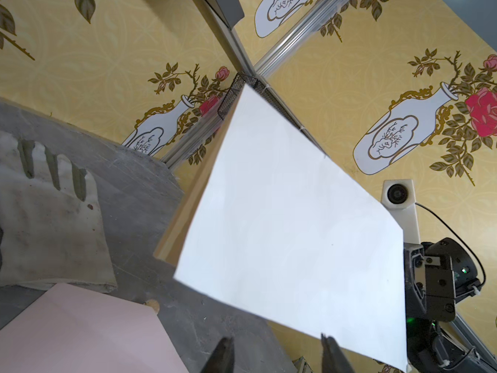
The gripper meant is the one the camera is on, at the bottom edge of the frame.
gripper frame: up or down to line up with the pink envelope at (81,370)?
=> The gripper should go down.
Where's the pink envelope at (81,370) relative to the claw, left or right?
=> The answer is left.
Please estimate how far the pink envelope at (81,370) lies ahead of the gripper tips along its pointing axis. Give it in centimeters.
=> 10.2 cm forward.
